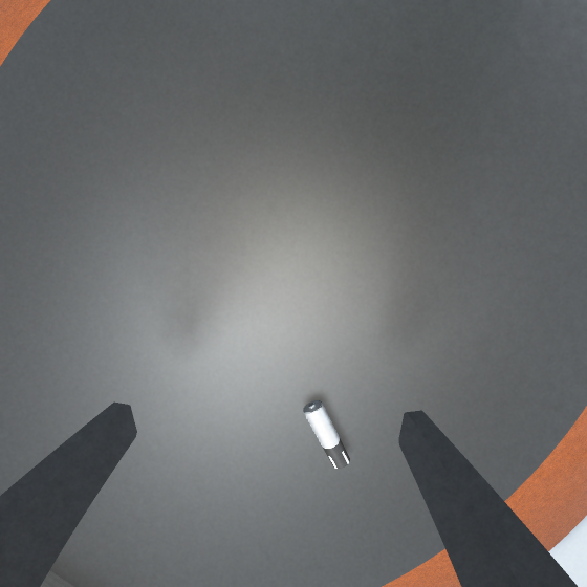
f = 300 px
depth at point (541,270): 13.5 cm.
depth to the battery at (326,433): 13.7 cm.
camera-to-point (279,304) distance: 13.4 cm.
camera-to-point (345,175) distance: 12.3 cm.
